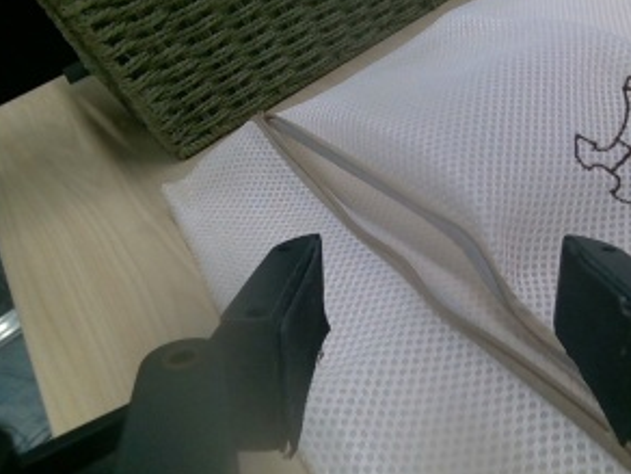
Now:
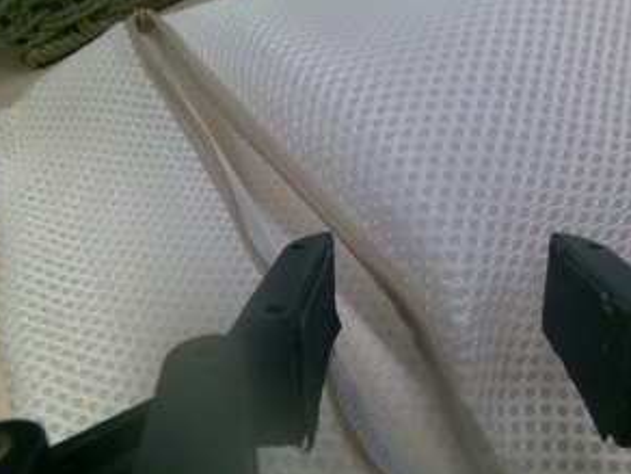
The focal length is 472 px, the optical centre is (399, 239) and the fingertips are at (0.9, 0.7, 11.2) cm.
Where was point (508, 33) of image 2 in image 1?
[492, 92]
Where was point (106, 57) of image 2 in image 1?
[245, 140]
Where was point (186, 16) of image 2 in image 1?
[290, 112]
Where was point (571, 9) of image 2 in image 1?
[526, 76]
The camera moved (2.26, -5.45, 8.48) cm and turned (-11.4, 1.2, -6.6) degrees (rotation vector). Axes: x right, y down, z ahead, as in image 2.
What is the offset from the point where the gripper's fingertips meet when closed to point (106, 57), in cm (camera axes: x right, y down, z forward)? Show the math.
Same point in image 1: (245, 140)
Lens distortion: small
Without the rotation = (245, 140) rotated by (11.4, -1.2, 6.6) degrees = (242, 16)
Parallax in x = 242 - 106 = 136 px
Pixels from centre = 242 - 399 = -157 px
Depth = (focal length · move right - pixels from centre · move ahead) / parallax = (472 · 2.26 - (-157) · 8.48) / 136 = (1066.72 - (-1331.36)) / 136 = 2398.08 / 136 = 17.6 cm
Right of the camera = (x - centre x) · depth / focal length = (106 - 399) · 17.6 / 472 = -10.9 cm
Down from the camera = (y - centre y) · depth / focal length = (57 - 239) · 17.6 / 472 = -6.8 cm
From the fingertips = (right, down, depth) - fingertips = (-10.9, -6.8, 17.6) - (0.9, 0.7, 11.2) = (-11.8, -7.5, 6.4) cm
Would closing now pinch that exact spot? no
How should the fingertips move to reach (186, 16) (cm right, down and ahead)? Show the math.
Same point in image 1: (290, 112)
Lens distortion: small
Without the rotation = (290, 112) rotated by (11.4, -1.2, 6.6) degrees = (293, -11)
Parallax in x = 293 - 186 = 107 px
Pixels from centre = 293 - 399 = -106 px
Depth = (focal length · move right - pixels from centre · move ahead) / parallax = (472 · 2.26 - (-106) · 8.48) / 107 = (1066.72 - (-898.88)) / 107 = 1965.6 / 107 = 18.4 cm
Right of the camera = (x - centre x) · depth / focal length = (186 - 399) · 18.4 / 472 = -8.3 cm
Down from the camera = (y - centre y) · depth / focal length = (16 - 239) · 18.4 / 472 = -8.7 cm
From the fingertips = (right, down, depth) - fingertips = (-8.3, -8.7, 18.4) - (0.9, 0.7, 11.2) = (-9.2, -9.4, 7.2) cm
Would closing now pinch that exact spot? no
